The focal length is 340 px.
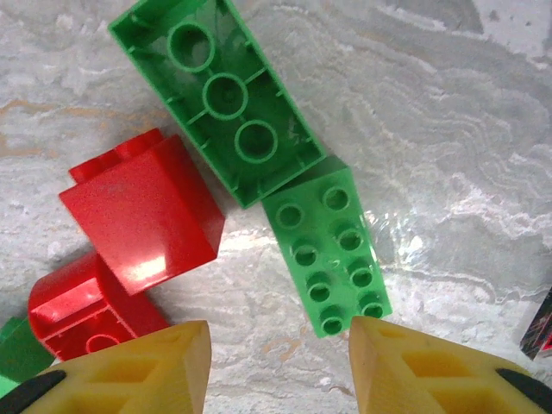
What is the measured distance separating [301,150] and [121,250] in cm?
6.7

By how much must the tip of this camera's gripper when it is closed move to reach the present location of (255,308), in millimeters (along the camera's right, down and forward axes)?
(-11, 9, 56)

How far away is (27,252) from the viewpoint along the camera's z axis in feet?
0.439

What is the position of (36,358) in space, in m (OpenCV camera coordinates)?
(-0.092, 0.058, 0.128)

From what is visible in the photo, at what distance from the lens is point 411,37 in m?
0.115

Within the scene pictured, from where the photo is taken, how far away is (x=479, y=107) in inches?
4.91

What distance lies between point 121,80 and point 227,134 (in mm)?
41

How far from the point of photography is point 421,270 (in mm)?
148

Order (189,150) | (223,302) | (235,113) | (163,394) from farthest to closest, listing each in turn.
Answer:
(223,302), (189,150), (235,113), (163,394)

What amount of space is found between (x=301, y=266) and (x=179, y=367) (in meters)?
0.062

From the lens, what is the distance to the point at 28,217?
0.423ft

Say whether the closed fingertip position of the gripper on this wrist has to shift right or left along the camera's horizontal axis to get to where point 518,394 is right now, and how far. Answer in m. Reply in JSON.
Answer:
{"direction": "right", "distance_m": 0.039}

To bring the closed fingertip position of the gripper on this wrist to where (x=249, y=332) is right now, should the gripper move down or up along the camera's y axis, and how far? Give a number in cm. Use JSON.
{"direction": "down", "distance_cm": 2.2}

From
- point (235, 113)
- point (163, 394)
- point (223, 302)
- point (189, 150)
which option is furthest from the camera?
point (223, 302)

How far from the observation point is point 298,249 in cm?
11.9

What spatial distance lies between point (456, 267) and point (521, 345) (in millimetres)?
60

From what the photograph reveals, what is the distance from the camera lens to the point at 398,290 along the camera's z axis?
0.151 metres

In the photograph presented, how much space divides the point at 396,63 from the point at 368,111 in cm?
1.9

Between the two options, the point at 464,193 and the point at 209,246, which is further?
the point at 464,193

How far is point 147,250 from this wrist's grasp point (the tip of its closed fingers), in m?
0.047

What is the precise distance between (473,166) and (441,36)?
51mm

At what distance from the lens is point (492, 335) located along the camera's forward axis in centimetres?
16.3

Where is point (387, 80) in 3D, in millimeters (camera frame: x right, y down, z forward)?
(39, -45, 120)

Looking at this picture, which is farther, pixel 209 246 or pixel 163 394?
pixel 209 246

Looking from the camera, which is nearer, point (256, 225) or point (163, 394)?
point (163, 394)

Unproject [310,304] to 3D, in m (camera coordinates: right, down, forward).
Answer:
(0.013, 0.038, 0.130)

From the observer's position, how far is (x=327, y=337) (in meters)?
0.158
